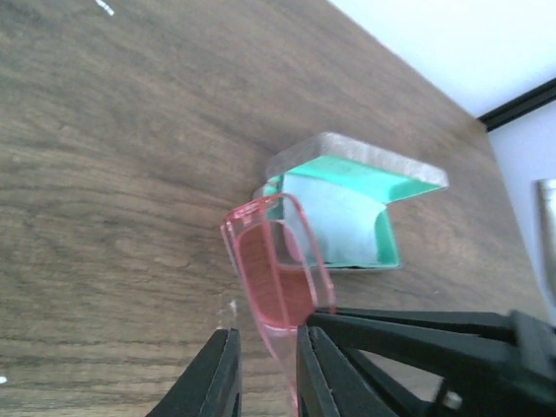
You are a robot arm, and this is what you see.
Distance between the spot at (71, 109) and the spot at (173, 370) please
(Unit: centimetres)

About 16.5 cm apart.

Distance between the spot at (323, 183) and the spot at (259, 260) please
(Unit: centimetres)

About 14.7 cm apart.

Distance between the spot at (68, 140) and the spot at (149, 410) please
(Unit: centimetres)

About 15.7 cm apart.

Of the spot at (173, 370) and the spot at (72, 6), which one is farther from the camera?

The more distant is the spot at (72, 6).

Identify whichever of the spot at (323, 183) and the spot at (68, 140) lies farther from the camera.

I'd go with the spot at (323, 183).

